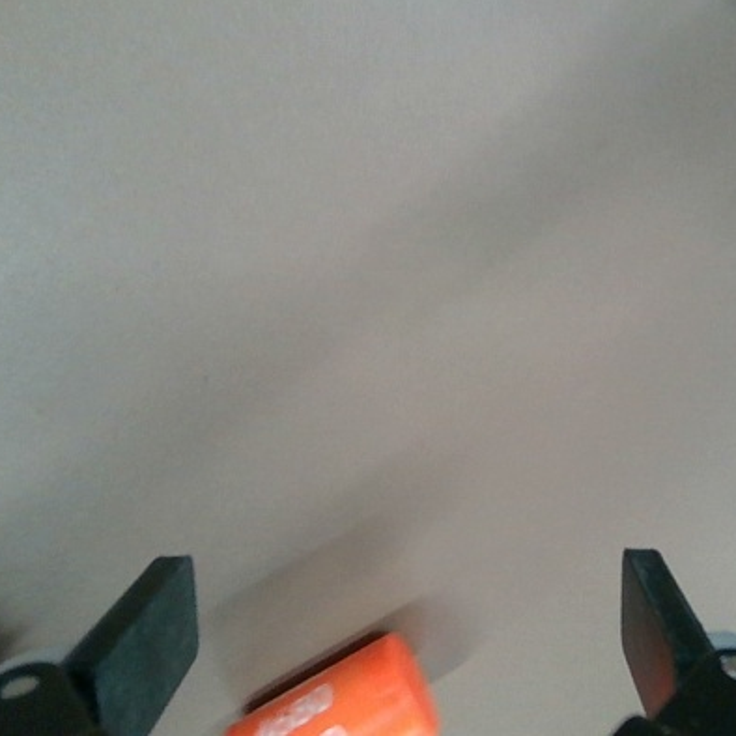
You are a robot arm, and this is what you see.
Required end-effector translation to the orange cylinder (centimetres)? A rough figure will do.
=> left by 3; down by 11; forward by 12
